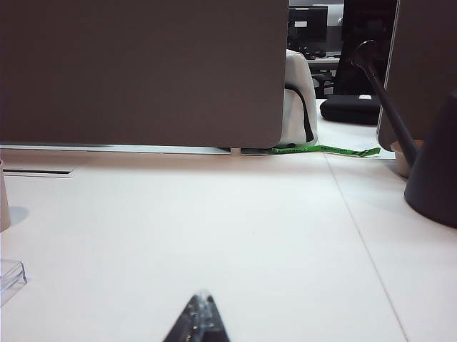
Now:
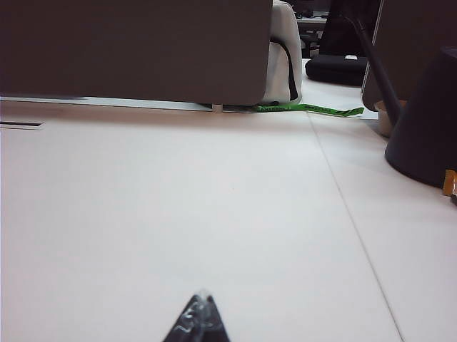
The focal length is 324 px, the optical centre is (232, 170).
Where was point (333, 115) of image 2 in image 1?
[349, 155]
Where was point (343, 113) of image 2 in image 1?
[359, 153]
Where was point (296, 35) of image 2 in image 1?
[309, 81]
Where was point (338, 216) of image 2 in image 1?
[358, 260]
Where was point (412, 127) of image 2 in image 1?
[429, 168]
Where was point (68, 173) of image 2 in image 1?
[95, 219]
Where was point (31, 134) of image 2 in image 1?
[60, 181]
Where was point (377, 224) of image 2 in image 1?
[399, 269]
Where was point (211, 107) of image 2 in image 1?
[229, 150]
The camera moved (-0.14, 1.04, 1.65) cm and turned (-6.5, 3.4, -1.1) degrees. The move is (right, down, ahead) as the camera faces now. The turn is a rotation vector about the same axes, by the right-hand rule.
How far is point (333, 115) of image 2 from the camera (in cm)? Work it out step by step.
Match in image 1: (349, 155)
Lens distortion: small
With the camera's turn undone = (349, 155) rotated by (6.5, -3.4, 1.1) degrees = (329, 121)
Disparity in y = 121 - 115 = 6 px, too small to triangulate
Depth ≈ 71.5 cm
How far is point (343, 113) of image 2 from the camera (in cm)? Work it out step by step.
Match in image 1: (359, 153)
Lens distortion: small
With the camera's turn undone = (359, 153) rotated by (6.5, -3.4, 1.1) degrees = (339, 119)
Disparity in y = 119 - 113 = 6 px, too small to triangulate
Depth ≈ 71.0 cm
